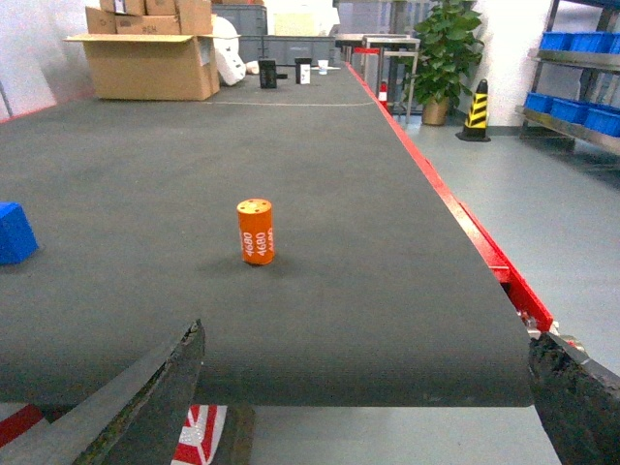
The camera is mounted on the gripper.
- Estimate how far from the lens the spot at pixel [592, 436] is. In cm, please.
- ~7.4 cm
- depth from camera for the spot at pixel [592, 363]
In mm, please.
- ~85 mm
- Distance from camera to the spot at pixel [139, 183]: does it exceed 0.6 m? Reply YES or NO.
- YES
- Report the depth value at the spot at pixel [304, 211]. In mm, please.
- ~684 mm
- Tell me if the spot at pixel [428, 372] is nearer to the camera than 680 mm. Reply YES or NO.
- YES
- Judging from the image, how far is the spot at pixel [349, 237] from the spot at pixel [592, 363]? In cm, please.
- ~51.9 cm
